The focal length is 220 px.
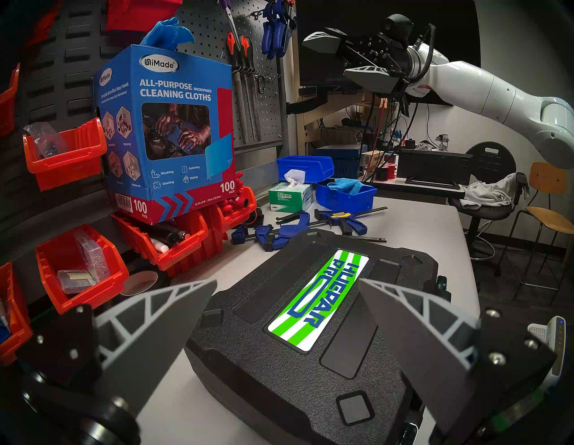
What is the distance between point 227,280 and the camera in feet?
1.409

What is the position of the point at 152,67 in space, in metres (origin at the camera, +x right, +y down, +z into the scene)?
(-0.172, -0.199, 0.236)

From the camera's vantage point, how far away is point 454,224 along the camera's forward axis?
0.573 m

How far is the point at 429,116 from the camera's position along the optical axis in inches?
73.60

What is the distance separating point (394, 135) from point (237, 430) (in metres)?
2.088

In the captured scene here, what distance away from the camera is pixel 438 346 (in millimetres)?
55

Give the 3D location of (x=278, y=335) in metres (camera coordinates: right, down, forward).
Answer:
(-0.007, 0.097, 0.182)

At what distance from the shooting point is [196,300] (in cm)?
9.2

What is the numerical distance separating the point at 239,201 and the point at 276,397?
352mm

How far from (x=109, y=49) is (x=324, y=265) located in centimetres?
53.9

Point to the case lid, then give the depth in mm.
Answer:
[264, 373], 152 mm

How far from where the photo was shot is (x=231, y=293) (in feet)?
0.769

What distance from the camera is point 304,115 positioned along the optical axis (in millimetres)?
1050

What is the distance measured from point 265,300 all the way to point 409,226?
0.515m

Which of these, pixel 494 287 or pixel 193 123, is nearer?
pixel 193 123

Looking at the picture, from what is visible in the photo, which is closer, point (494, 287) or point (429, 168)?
point (429, 168)

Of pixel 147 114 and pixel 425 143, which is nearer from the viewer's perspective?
pixel 147 114

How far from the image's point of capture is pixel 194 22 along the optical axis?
44.3 cm
